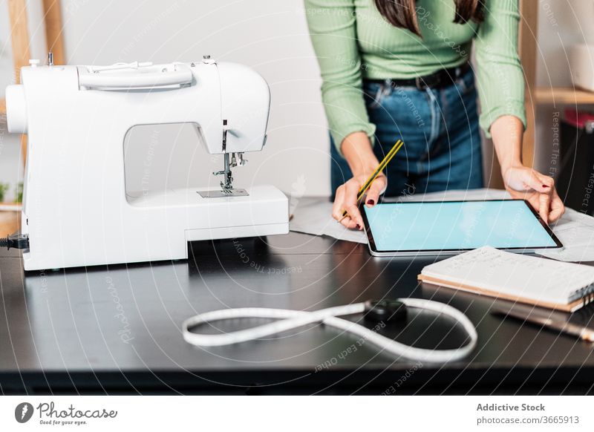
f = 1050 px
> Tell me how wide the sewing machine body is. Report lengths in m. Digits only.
0.34
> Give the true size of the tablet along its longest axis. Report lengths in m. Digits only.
0.28
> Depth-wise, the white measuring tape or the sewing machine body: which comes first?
white measuring tape
